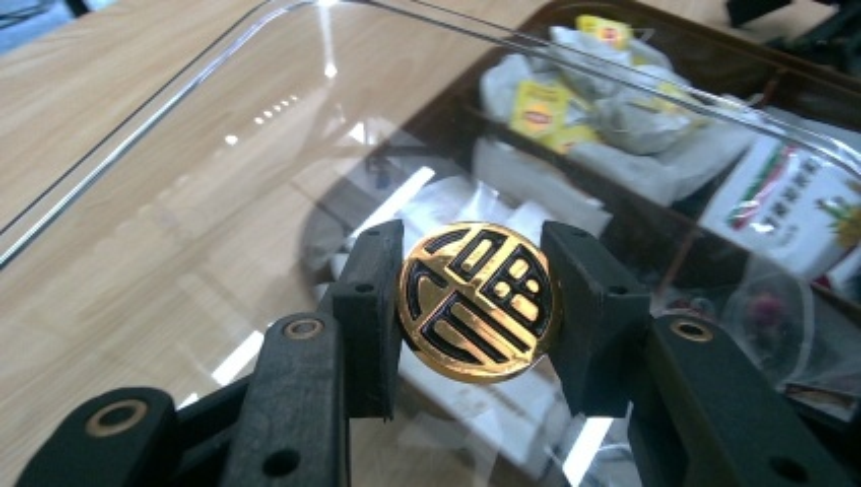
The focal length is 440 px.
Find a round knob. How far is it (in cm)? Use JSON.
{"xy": [478, 303], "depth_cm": 9.2}
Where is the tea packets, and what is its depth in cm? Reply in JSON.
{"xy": [539, 104], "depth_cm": 23.6}
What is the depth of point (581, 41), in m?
0.237
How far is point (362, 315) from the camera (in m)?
0.076
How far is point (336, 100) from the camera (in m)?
0.303
